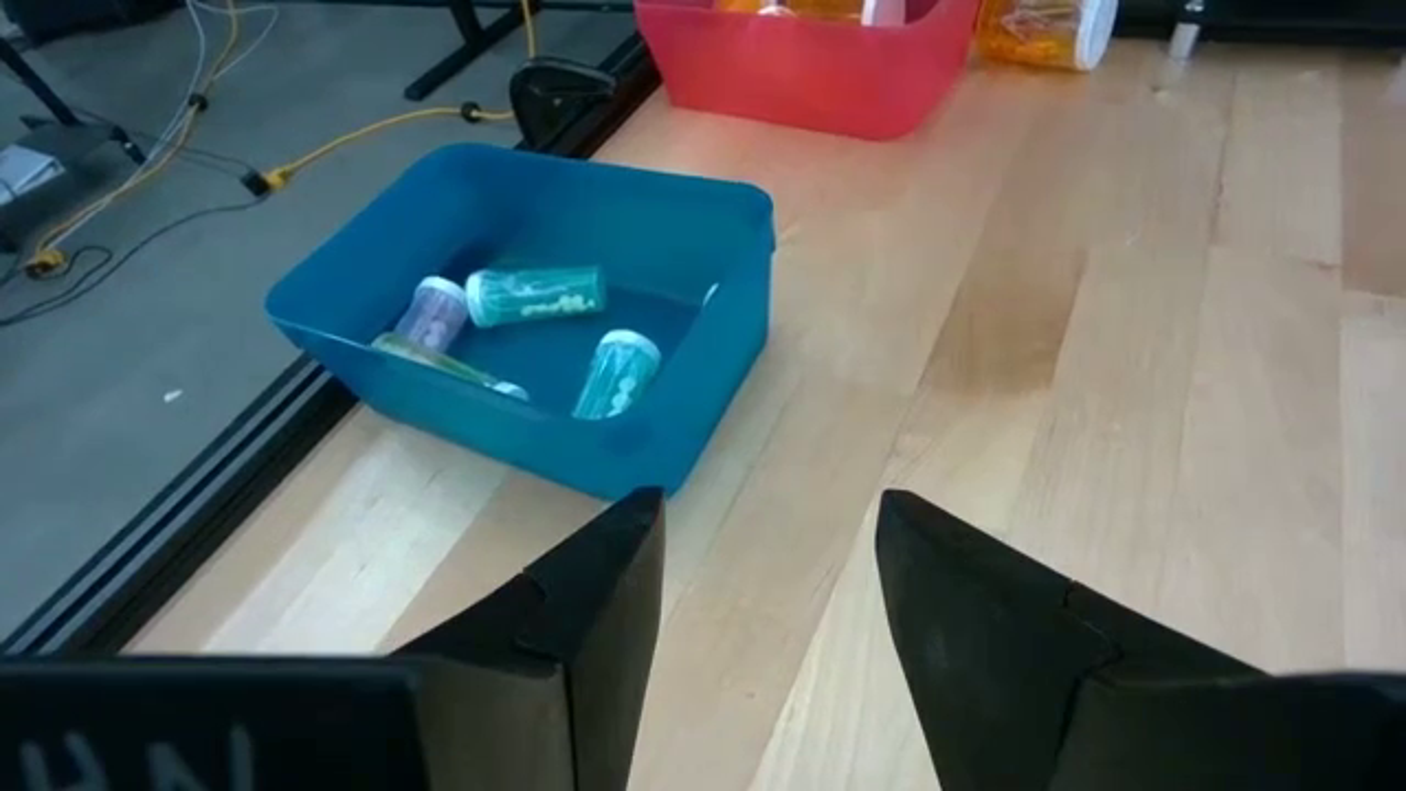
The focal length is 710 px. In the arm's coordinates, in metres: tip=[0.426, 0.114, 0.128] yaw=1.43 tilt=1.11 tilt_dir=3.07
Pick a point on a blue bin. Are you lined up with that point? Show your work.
Blue bin: pixel (550, 308)
Spot straight below the gripper: (811, 782)
Gap right in the picture ≈ -0.104 m
Gap up in the picture ≈ 0.205 m
Picture right, in the arm's axes = (cos(yaw), sin(yaw)) = (cos(1.43), sin(1.43)) = (0.140, 0.990)
Picture up, in the arm's axes = (-sin(yaw), cos(yaw)) = (-0.990, 0.140)
Move = gap right · picture right + gap up · picture up = -0.104 · (0.140, 0.990) + 0.205 · (-0.990, 0.140) = (-0.218, -0.074) m
New position = tip + move = (0.426, 0.114) + (-0.218, -0.074) = (0.208, 0.040) m
Length of the move = √((-0.218)² + (-0.074)²) = 0.230 m
Lined up (within 0.02 m)? 0.230 ≥ 0.02, so no
